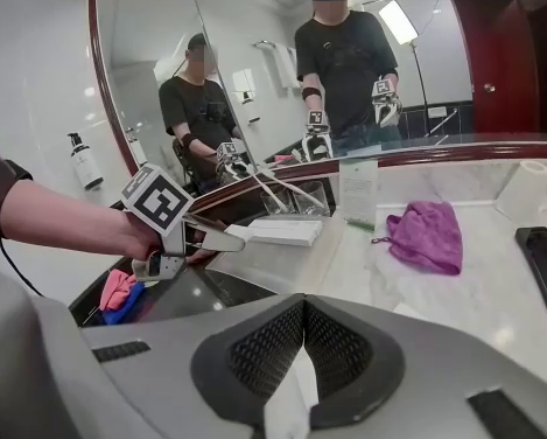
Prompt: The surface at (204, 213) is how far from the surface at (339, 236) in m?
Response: roughly 0.459 meters

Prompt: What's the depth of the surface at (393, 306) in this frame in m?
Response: roughly 0.195 meters

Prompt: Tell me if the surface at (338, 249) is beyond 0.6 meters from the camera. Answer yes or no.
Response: no

